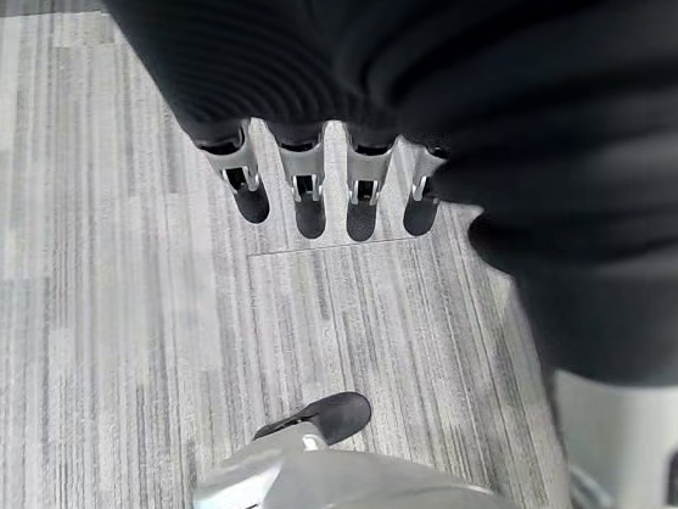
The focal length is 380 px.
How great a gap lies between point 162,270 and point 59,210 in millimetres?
186

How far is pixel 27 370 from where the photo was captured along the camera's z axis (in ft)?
1.72

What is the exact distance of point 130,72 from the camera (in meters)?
0.68

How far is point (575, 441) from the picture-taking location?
83 millimetres

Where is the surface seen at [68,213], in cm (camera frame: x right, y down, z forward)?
(-41.7, -6.1, 60.2)

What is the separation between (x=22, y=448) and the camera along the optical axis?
0.49 metres

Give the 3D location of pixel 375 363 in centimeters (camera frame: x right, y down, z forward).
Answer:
(5.5, 16.5, 56.2)

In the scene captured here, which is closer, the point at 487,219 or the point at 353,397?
the point at 487,219

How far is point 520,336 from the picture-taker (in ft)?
1.93

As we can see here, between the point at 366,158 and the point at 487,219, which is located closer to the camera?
the point at 487,219

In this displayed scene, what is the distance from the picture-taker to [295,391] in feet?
1.79

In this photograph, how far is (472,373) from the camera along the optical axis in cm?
56.6

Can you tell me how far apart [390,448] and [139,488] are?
13.65 inches

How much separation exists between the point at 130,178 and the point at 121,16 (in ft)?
2.07

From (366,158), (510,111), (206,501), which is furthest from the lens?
(206,501)

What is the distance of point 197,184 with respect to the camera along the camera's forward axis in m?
0.63

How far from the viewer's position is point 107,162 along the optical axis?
63.2 centimetres

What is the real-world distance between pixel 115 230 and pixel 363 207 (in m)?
0.56

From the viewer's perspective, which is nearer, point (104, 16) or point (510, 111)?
point (510, 111)

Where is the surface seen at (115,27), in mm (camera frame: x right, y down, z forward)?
(-389, -391, 706)

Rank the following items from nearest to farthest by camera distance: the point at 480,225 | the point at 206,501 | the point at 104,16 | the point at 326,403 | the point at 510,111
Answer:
the point at 510,111 → the point at 480,225 → the point at 206,501 → the point at 326,403 → the point at 104,16

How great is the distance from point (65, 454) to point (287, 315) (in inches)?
13.80
